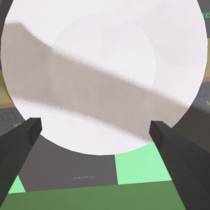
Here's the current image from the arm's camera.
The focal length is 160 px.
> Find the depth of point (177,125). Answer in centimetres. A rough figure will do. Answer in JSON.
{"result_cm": 25}
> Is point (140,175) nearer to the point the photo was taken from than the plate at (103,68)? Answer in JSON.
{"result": false}
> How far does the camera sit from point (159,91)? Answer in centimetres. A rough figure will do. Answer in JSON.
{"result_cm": 21}
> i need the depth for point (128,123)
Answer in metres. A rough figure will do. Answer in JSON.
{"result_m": 0.23}
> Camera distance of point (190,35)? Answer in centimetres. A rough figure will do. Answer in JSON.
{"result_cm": 18}
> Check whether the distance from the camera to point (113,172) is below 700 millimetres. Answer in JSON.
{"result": true}
